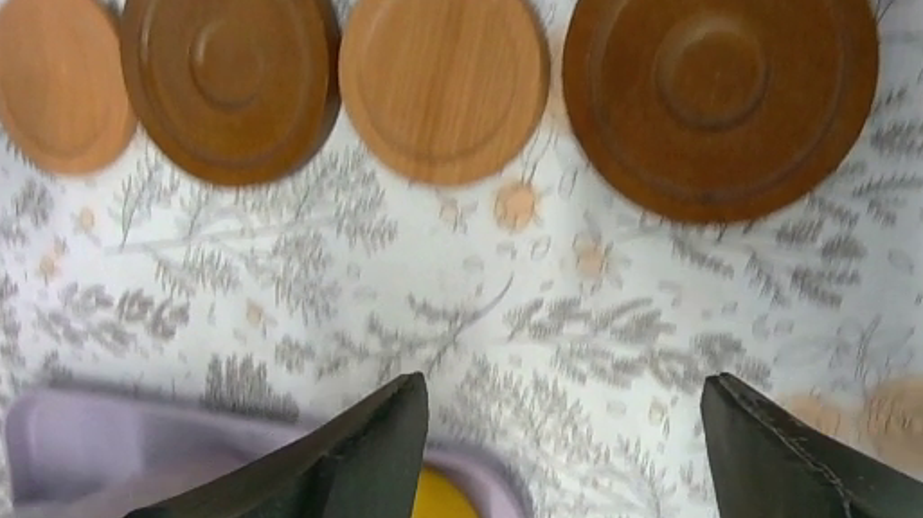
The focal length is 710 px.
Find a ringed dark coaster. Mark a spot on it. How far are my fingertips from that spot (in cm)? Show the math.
Where the fingertips would meet: pixel (564, 387), depth ≈ 14.9 cm
Ringed dark coaster: pixel (718, 71), depth ≈ 24.8 cm
Forward = object depth - fingertip depth = 24.8 - 14.9 = 9.9 cm
Right of the fingertips ≈ 5.4 cm
Down from the fingertips ≈ -9.9 cm
Straight-line distance = √(forward² + right² + down²) = √(9.9² + 5.4² + (-9.9)²) = 15.0 cm
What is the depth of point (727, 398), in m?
0.128
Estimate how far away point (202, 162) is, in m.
0.315
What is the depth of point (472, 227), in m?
0.295
